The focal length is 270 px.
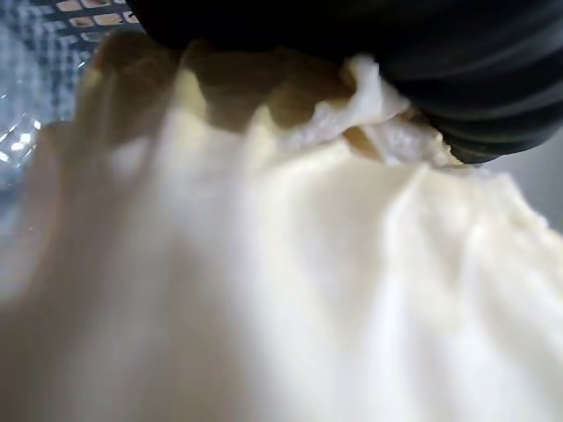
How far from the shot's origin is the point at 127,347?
108 mm

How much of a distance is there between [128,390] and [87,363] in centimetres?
2.0

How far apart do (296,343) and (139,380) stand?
0.06 m

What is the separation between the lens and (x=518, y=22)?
0.10 meters

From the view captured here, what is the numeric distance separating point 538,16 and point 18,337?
24.5 centimetres

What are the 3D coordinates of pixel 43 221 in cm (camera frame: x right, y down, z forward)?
(-13.1, 0.1, 14.2)

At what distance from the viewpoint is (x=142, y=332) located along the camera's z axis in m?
0.11

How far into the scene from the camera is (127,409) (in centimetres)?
9.7

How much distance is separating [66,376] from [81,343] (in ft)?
0.04

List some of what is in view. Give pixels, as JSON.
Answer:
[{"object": "pale cabbage", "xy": [265, 263]}, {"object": "dark hand cover", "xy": [369, 45]}]

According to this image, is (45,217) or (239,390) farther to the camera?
(45,217)

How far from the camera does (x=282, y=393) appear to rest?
104mm

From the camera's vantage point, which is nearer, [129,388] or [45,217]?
[129,388]

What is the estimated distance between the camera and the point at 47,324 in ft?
0.37

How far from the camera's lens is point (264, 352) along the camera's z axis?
0.11 metres

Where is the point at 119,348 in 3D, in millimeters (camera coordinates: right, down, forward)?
(-68, 52, 107)

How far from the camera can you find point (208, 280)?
11.9cm
